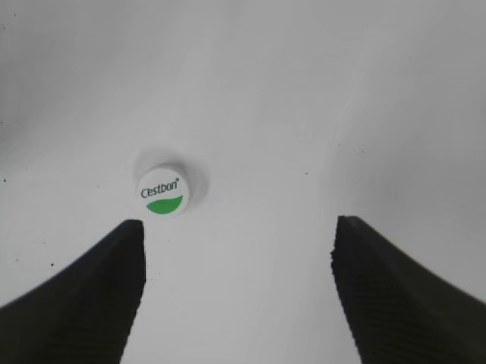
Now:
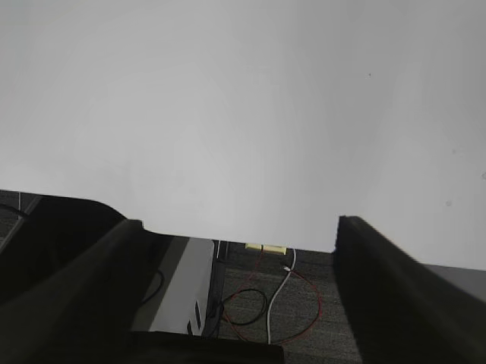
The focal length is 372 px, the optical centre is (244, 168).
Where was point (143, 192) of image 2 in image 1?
out of view
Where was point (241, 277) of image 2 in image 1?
out of view
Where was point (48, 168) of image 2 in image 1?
out of view
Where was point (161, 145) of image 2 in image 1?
out of view
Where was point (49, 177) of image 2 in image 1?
out of view
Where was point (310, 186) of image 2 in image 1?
out of view
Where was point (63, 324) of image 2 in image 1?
on the gripper
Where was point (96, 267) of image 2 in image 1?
on the gripper
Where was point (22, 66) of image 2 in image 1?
out of view
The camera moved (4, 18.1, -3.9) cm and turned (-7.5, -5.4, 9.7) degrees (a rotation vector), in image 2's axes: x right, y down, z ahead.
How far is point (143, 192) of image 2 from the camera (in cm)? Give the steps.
Same point in image 1: out of view, so can't triangulate
Depth ≈ 31.8 cm
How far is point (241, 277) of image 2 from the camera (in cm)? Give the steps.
Same point in image 1: out of view, so can't triangulate
Depth ≈ 119.1 cm
